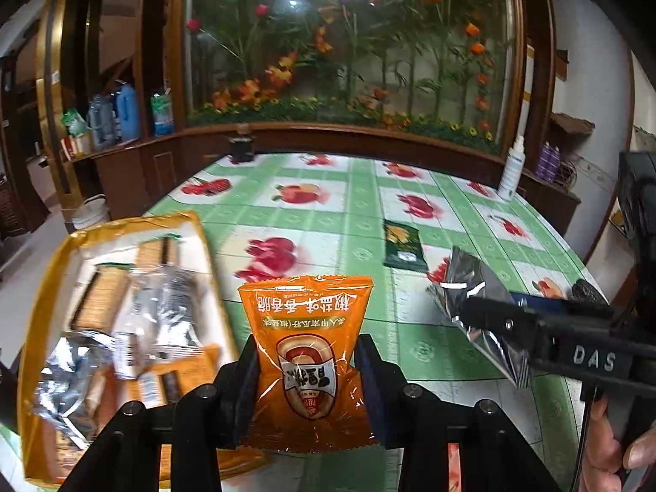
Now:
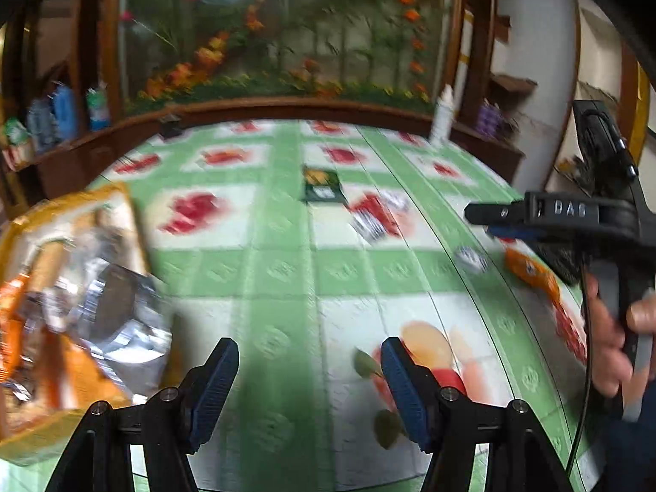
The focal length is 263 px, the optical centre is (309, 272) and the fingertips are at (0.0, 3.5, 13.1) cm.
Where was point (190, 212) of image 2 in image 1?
[270, 261]
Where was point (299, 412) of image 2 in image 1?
[368, 489]
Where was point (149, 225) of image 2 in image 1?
[225, 269]
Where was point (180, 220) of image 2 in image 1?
[259, 269]
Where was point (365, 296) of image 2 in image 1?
[441, 382]
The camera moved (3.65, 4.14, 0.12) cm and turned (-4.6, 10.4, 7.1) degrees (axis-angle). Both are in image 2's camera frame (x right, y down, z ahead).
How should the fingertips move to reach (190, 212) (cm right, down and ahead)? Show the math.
In image 1: (270, 261)
Lens distortion: too large to triangulate
Depth by eye: about 27.4 cm
Right of the camera: about -13.5 cm
Down from the camera: about -6.9 cm
From the fingertips = (right, down, depth) - fingertips = (-13.5, -6.9, 27.4) - (0.0, 3.5, 13.1) = (-13.5, -10.4, 14.3) cm
Would closing now pinch that exact spot? no
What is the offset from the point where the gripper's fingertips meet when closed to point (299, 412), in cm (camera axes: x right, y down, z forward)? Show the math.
In image 1: (368, 489)
Lens distortion: too large to triangulate
Depth by eye: about 13.4 cm
Right of the camera: about -0.5 cm
Down from the camera: about 7.9 cm
From the fingertips = (right, down, depth) - fingertips = (-0.5, 7.9, 13.4) - (0.0, 3.5, 13.1) = (-0.5, 4.4, 0.3) cm
Would closing now pinch that exact spot? no
